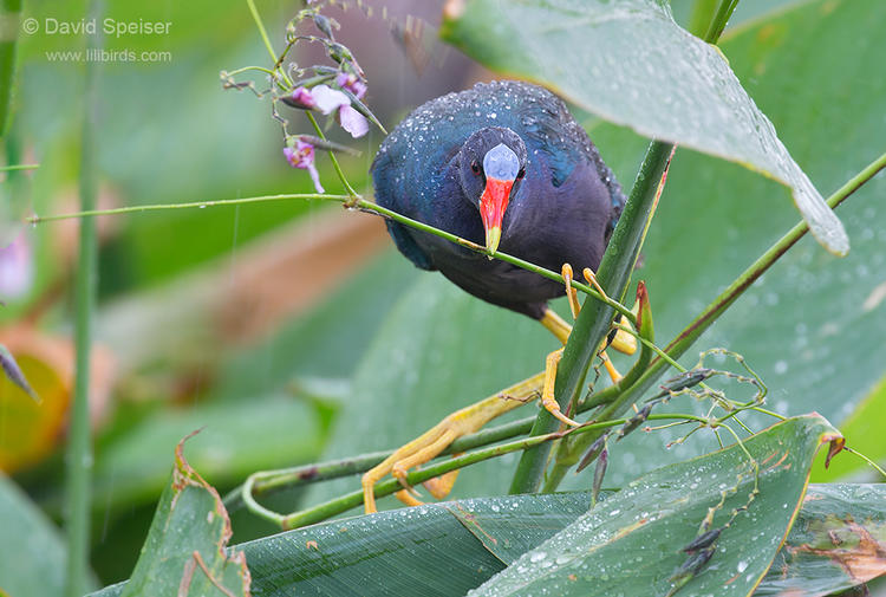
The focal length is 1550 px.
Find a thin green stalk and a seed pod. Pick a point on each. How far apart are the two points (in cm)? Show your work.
Thin green stalk: at (358, 207), depth ≈ 42.6 cm
Seed pod: at (684, 381), depth ≈ 42.4 cm
Gap across the image ≈ 10.2 cm
Depth gap = 42.6 − 42.4 = 0.2 cm
Total distance = √(gap across the image² + depth gap²) = √(10.2² + 0.2²) = 10.2 cm
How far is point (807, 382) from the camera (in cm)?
61.0
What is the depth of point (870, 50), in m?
0.630
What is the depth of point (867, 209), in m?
0.619
